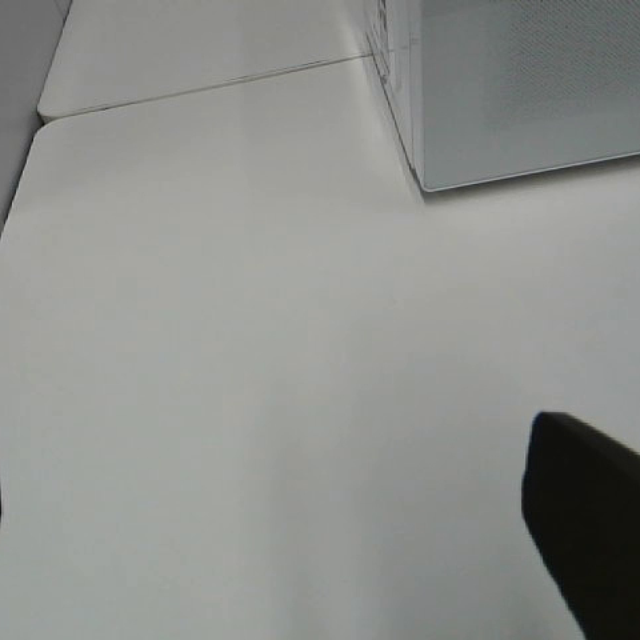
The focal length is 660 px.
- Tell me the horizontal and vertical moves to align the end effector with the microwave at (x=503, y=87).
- 170 millimeters right, 42 millimeters up.
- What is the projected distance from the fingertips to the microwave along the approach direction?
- Roughly 371 millimeters.
